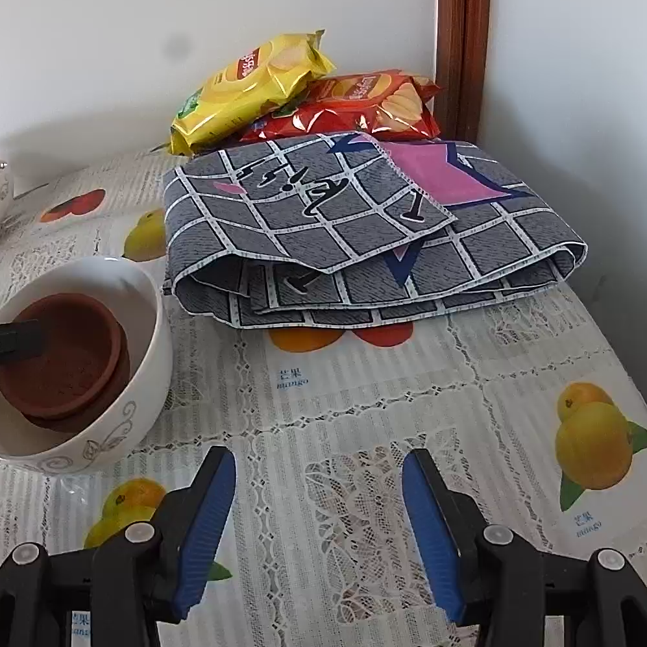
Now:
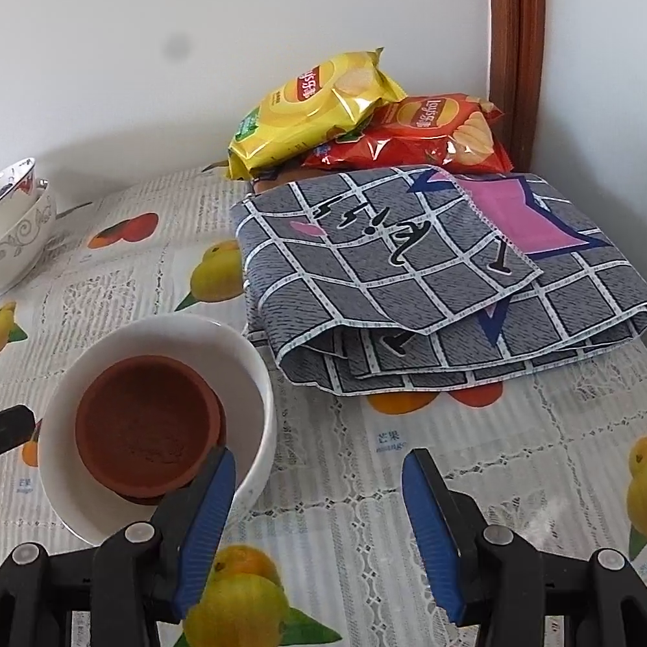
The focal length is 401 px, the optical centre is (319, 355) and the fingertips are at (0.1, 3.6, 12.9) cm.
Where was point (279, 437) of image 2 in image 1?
[182, 372]
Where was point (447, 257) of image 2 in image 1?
[361, 209]
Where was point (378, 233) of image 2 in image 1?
[294, 189]
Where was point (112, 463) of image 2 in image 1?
[24, 390]
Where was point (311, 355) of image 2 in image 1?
[214, 293]
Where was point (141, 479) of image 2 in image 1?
[47, 404]
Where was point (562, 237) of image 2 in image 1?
[483, 190]
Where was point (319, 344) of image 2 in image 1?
[223, 283]
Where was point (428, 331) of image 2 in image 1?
[331, 270]
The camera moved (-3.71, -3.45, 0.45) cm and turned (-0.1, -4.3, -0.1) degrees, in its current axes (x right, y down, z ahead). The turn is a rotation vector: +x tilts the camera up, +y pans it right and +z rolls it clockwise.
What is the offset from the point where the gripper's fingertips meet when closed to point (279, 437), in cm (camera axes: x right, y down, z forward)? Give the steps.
In image 1: (182, 372)
Lens distortion: small
Corrected for the turn = (182, 372) rotated by (0.1, 4.3, 0.1) degrees = (215, 371)
Shift in y = 371 - 437 = -66 px
Pixels from centre = 371 - 355 = 16 px
Depth = (focal length · move down - pixels from centre · move ahead) / shift = (401 · (-3.45) - 16 · 0.45) / (-66) = (-1383.45 - 7.2) / (-66) = -1390.65 / (-66) = 21.1 cm
Right of the camera = (x - centre x) · depth / focal length = (279 - 319) · 21.1 / 401 = -2.1 cm
Down from the camera = (y - centre y) · depth / focal length = (437 - 355) · 21.1 / 401 = 4.3 cm
Offset = (right, down, depth) - fingertips = (-2.1, 4.3, 21.1) - (0.1, 3.6, 12.9) = (-2.2, 0.7, 8.2) cm
Is that point where the fingertips would close? no
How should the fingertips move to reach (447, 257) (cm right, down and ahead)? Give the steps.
In image 1: (361, 209)
Lens distortion: too large to triangulate
Estimated depth ≈ 25.2 cm
Right of the camera ≈ 8.5 cm
Down from the camera ≈ -6.6 cm
Offset = (right, down, depth) - fingertips = (8.5, -6.6, 25.2) - (0.1, 3.6, 12.9) = (8.4, -10.2, 12.3) cm
Is that point where the fingertips would close? no
